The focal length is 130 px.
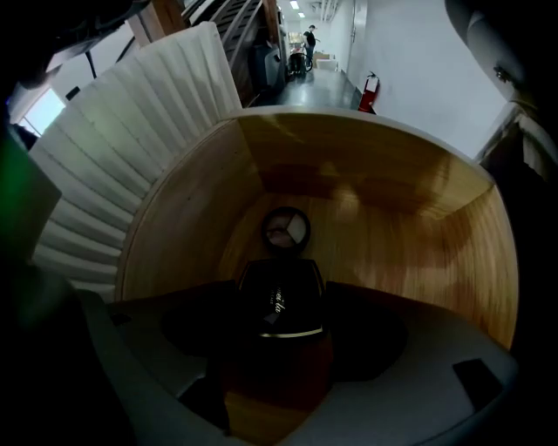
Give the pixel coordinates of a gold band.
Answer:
[293,335]

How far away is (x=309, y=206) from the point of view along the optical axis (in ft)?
0.51

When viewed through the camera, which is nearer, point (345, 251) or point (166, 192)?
point (166, 192)

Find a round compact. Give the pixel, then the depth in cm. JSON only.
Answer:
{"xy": [286, 230], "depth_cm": 13.8}

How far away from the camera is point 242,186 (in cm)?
13.3

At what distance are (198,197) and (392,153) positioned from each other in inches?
6.13

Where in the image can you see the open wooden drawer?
(409,235)

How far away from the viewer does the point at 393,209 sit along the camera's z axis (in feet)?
0.44

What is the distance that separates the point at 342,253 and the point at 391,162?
3.91 inches

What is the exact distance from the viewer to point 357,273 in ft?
0.40

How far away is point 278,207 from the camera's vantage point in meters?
0.15

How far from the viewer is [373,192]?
12.1 cm

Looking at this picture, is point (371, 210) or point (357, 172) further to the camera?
point (371, 210)

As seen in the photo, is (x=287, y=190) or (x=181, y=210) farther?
(x=287, y=190)

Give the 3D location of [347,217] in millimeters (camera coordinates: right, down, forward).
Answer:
(81, -5, 144)

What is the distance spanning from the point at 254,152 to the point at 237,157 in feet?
0.05

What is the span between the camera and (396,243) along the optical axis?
124mm

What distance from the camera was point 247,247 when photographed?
0.15 metres

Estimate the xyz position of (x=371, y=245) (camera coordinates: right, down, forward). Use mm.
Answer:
(105, 27, 129)
